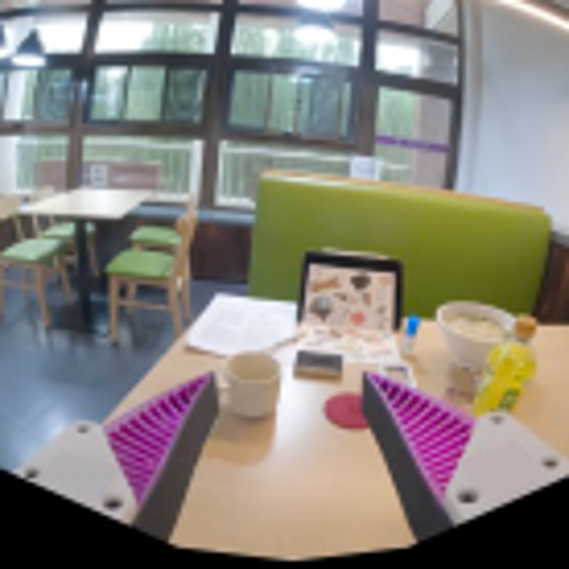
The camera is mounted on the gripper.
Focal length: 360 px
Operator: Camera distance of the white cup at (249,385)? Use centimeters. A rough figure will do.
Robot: It's roughly 48 centimeters from the lens.
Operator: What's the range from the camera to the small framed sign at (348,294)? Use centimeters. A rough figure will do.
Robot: I'd estimate 86 centimeters.
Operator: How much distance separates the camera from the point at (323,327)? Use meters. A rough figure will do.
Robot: That's 0.82 meters.
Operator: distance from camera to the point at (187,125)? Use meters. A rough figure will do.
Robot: Roughly 2.96 meters from the viewpoint.
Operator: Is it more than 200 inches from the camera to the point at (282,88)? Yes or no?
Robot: No
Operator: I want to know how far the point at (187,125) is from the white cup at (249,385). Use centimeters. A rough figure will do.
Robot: That's roughly 304 centimeters.
